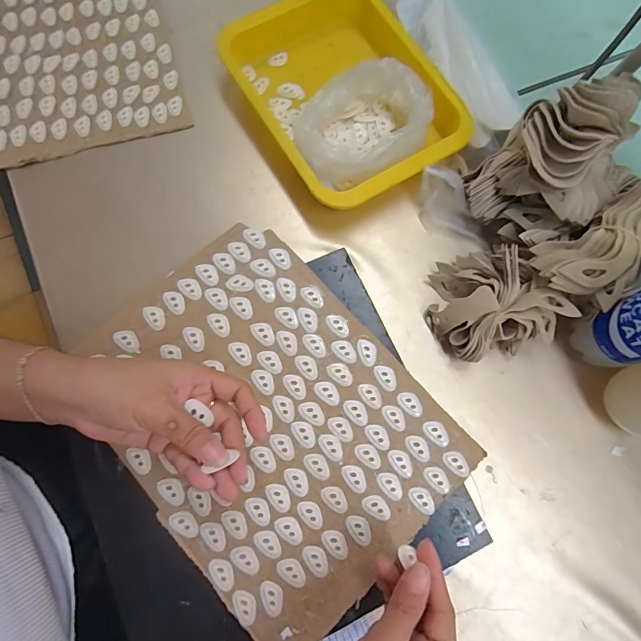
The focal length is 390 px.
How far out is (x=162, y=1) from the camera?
0.482 m

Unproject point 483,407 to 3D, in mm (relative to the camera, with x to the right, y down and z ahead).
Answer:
(162, 87, 386)

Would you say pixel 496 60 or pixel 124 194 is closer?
pixel 124 194

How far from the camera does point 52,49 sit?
0.455 metres

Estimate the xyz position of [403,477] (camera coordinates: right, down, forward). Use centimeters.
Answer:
(7.4, 13.8, 34.2)

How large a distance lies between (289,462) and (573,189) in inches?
13.55

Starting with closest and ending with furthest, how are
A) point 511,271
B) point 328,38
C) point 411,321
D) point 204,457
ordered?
1. point 204,457
2. point 511,271
3. point 411,321
4. point 328,38

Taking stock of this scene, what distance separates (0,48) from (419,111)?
49.0cm

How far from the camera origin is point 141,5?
0.473 metres

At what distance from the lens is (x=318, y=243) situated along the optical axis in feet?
1.385

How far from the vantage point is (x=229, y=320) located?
1.213ft

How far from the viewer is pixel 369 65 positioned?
0.401 meters

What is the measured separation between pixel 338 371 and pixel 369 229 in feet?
0.540

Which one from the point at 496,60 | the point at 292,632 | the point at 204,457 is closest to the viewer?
the point at 204,457

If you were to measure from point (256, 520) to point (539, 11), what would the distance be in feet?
3.764

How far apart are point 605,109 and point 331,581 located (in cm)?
43.9

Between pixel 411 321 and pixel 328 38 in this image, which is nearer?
pixel 411 321

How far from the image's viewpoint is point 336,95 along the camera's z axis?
41.5 cm

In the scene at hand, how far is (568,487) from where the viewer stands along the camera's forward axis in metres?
0.375

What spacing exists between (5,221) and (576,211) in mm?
1444

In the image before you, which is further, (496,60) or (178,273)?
(496,60)

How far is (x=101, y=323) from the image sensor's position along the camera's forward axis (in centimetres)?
36.9

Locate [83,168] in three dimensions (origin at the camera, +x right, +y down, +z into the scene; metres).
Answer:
(-0.265, -0.170, 0.434)
